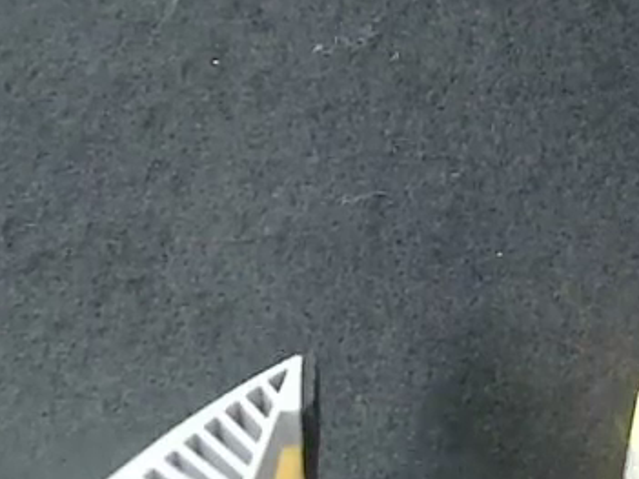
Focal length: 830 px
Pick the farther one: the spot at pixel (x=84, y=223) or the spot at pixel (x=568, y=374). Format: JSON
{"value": "spot at pixel (x=84, y=223)"}
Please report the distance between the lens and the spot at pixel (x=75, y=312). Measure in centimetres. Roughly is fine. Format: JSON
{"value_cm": 18}
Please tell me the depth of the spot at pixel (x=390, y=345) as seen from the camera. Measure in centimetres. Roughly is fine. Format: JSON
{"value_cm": 16}
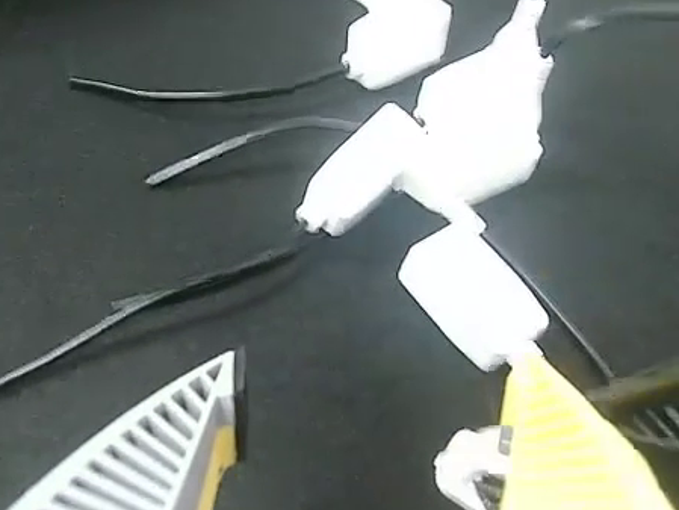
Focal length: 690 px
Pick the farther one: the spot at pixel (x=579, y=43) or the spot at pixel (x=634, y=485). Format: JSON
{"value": "spot at pixel (x=579, y=43)"}
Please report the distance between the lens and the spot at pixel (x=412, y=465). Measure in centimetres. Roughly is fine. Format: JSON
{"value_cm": 23}
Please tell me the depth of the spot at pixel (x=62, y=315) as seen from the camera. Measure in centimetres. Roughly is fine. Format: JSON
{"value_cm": 24}
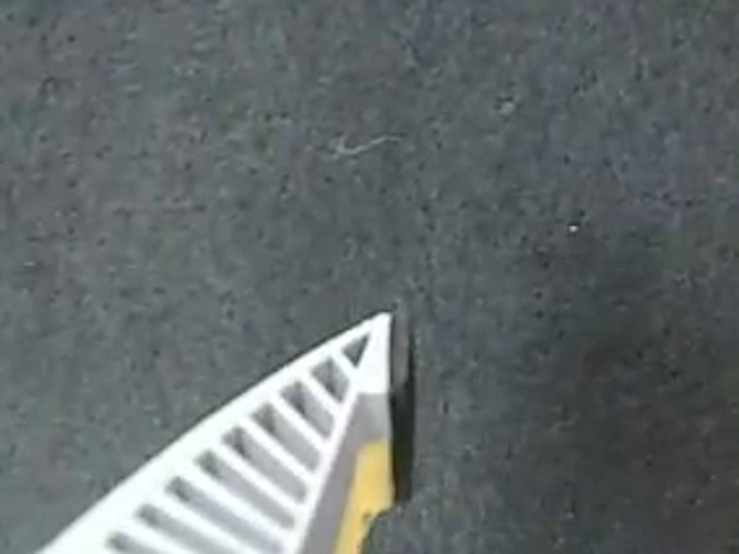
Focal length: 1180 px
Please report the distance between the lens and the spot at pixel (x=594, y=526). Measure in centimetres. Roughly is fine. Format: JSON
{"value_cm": 16}
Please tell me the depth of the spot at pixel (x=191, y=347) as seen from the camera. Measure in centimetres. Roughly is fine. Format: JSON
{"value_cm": 17}
